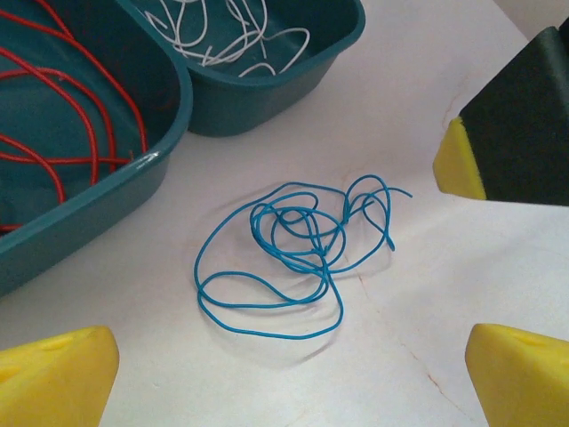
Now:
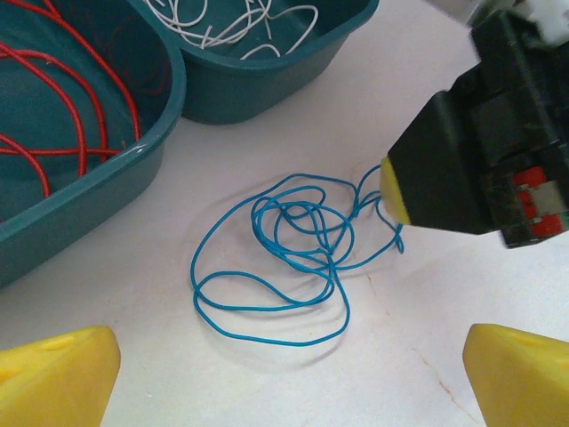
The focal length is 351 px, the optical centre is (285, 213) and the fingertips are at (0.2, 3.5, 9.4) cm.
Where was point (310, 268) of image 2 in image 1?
[305, 269]
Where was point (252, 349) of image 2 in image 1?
[252, 343]
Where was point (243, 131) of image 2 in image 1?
[241, 142]
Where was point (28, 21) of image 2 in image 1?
[42, 41]
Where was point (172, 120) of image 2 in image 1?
[180, 132]
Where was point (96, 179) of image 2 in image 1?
[108, 186]
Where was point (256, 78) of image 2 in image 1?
[253, 94]
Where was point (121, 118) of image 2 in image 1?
[128, 130]
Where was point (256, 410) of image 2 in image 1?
[257, 401]
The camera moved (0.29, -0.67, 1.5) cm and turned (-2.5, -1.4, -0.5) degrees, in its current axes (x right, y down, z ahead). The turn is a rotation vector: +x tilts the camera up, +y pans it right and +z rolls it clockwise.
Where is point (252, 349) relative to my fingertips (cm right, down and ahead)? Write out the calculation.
In image 1: (252, 343)
Lens distortion: small
Without the rotation = (252, 343) rotated by (2.5, 1.4, 0.5) degrees = (260, 325)
Parallax in y = 325 - 349 = -24 px
Pixels from centre = 325 - 213 = 112 px
Depth = (focal length * move down - pixels from centre * move ahead) / parallax = (351 * (-0.67) - 112 * 1.5) / (-24) = (-235.17 - 168) / (-24) = -403.17 / (-24) = 16.8 cm
Right of the camera = (x - centre x) * depth / focal length = (252 - 285) * 16.8 / 351 = -1.6 cm
Down from the camera = (y - centre y) * depth / focal length = (349 - 213) * 16.8 / 351 = 6.5 cm
From the fingertips = (right, down, depth) - fingertips = (-1.6, 6.5, 16.8) - (0.2, 3.5, 9.4) = (-1.8, 3.0, 7.4) cm
Would closing now pinch that exact spot? no
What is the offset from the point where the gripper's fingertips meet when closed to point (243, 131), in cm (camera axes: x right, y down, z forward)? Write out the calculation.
In image 1: (241, 142)
Lens distortion: small
Without the rotation = (241, 142) rotated by (2.5, 1.4, 0.5) degrees = (250, 126)
Parallax in x = 250 - 243 = 7 px, too small to triangulate
Depth by eye ≈ 22.6 cm
Right of the camera = (x - centre x) * depth / focal length = (243 - 285) * 22.6 / 351 = -2.7 cm
Down from the camera = (y - centre y) * depth / focal length = (131 - 213) * 22.6 / 351 = -5.3 cm
From the fingertips = (right, down, depth) - fingertips = (-2.7, -5.3, 22.6) - (0.2, 3.5, 9.4) = (-2.9, -8.8, 13.2) cm
Would closing now pinch that exact spot? no
